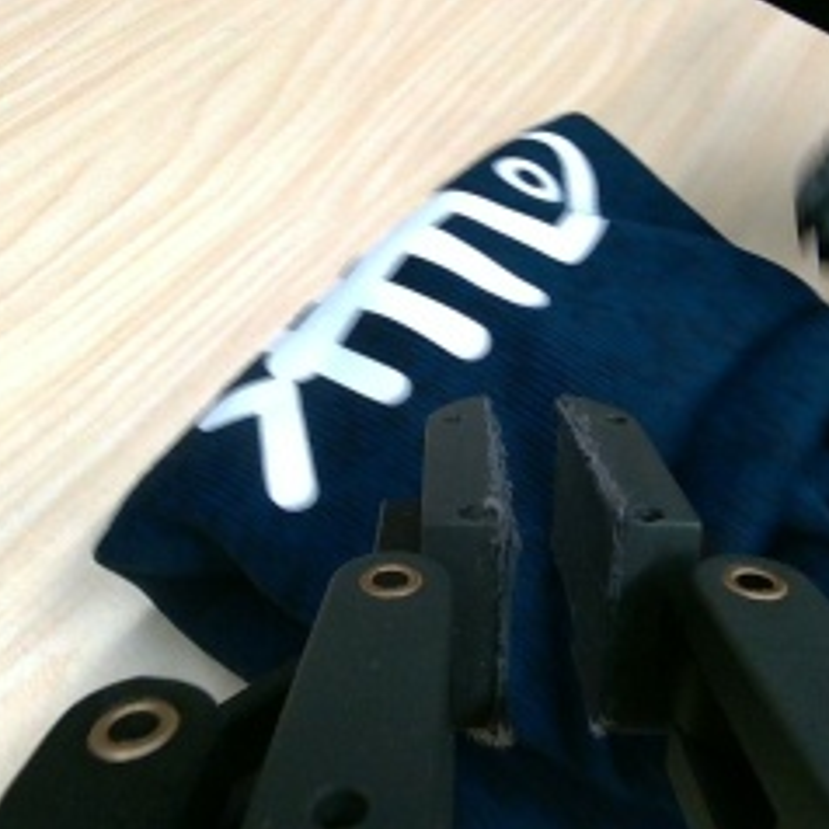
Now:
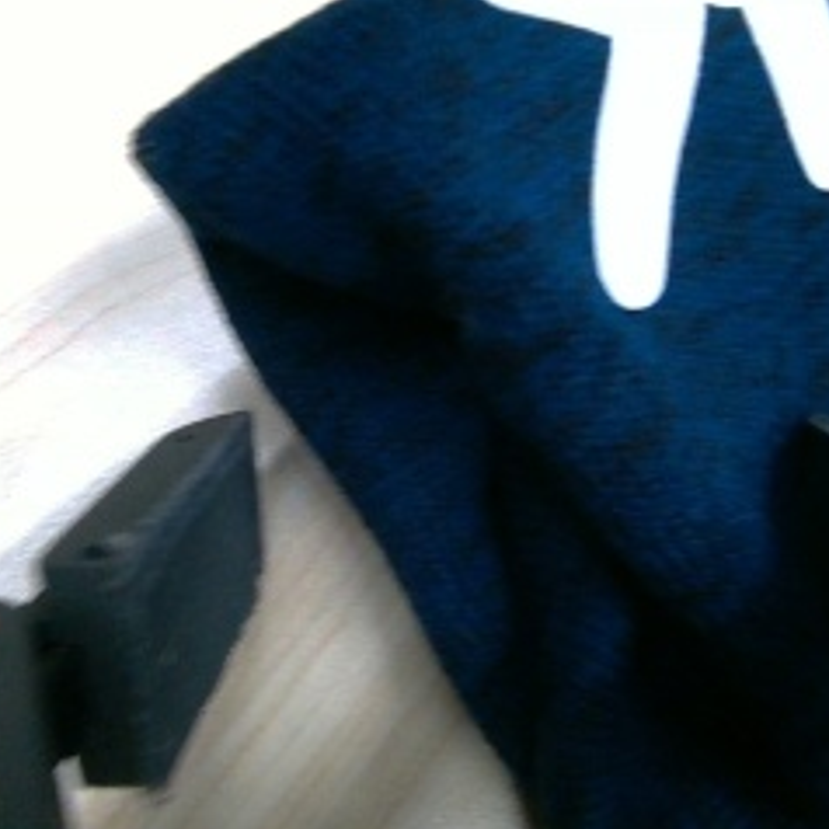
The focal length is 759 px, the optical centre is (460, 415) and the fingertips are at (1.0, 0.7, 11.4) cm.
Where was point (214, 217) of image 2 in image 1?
[134, 567]
